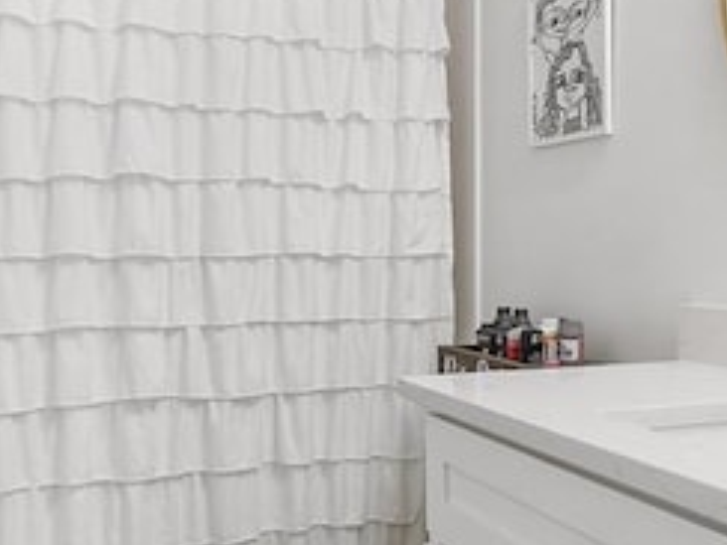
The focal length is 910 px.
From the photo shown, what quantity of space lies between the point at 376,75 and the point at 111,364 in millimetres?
943

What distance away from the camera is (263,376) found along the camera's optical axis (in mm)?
2175

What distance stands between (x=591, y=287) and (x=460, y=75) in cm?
80

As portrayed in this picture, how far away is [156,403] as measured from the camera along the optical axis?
6.84 feet

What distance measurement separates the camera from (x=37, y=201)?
196cm

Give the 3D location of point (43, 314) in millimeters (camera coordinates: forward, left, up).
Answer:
(1977, 701, -92)

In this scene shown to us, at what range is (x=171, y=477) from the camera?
83.1 inches

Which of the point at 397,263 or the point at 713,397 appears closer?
the point at 713,397

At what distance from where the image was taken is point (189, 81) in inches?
82.6

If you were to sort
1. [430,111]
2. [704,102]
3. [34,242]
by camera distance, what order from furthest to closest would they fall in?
1. [430,111]
2. [34,242]
3. [704,102]

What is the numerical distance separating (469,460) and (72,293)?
1103 millimetres

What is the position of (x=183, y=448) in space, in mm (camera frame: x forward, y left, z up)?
(2115, 422, -410)

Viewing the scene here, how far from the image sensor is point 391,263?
2281 millimetres

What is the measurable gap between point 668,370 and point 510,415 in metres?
0.47

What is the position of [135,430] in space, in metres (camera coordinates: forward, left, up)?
(2.06, 0.52, -0.36)

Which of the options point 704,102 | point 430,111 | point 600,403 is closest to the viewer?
point 600,403

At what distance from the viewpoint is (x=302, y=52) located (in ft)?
7.22

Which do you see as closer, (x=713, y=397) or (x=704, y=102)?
(x=713, y=397)

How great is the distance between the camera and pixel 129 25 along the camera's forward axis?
204 centimetres

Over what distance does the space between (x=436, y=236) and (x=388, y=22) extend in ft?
1.79

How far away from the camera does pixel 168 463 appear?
6.89ft

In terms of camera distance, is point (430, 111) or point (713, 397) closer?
point (713, 397)

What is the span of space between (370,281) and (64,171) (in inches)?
30.2
